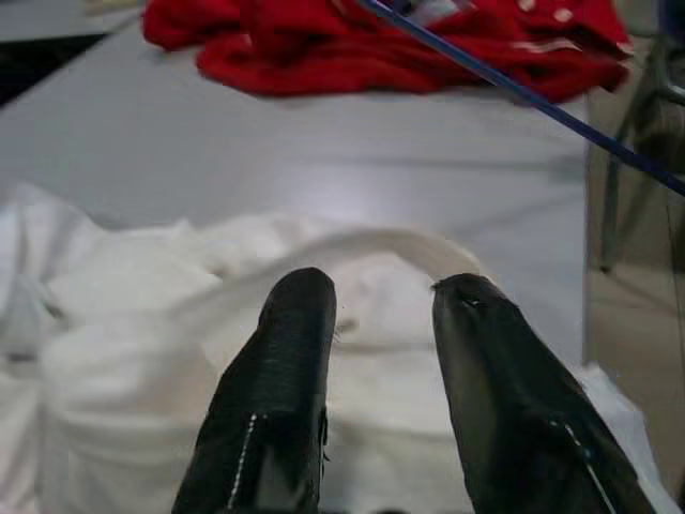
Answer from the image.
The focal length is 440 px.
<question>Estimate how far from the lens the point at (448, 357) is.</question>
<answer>The depth is 8cm.</answer>
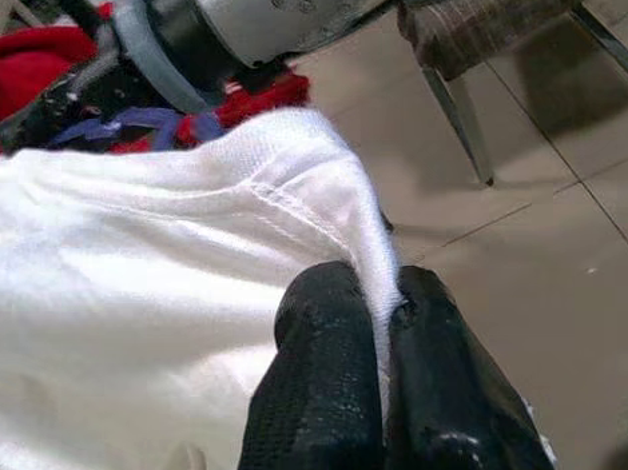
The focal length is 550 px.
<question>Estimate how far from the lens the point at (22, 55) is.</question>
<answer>The depth is 50cm.</answer>
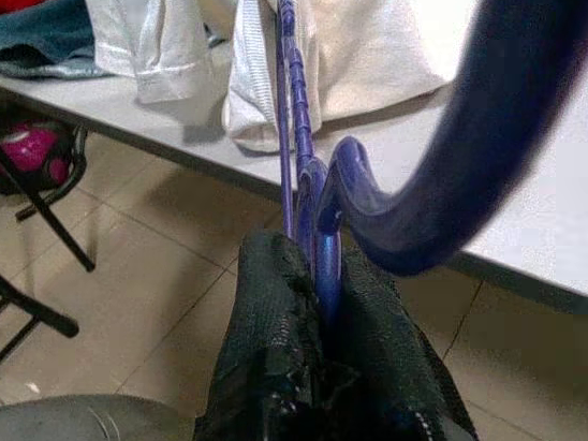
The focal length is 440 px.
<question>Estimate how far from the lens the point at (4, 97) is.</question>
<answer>The depth is 42cm.</answer>
